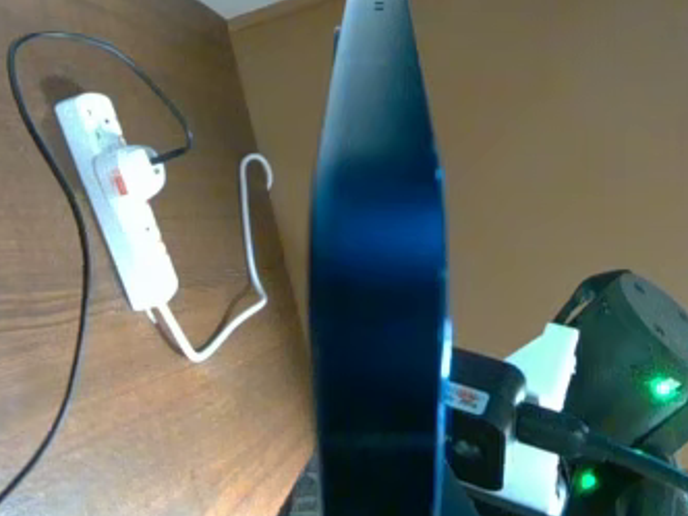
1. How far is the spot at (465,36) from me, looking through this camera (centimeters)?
95.2 centimeters.
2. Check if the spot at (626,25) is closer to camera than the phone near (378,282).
No.
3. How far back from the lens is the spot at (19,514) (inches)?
18.6 inches.
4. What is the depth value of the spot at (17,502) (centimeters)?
47.3 centimeters.
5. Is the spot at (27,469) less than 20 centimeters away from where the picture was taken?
No.
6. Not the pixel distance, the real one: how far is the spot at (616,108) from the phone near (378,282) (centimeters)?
93.9 centimeters.
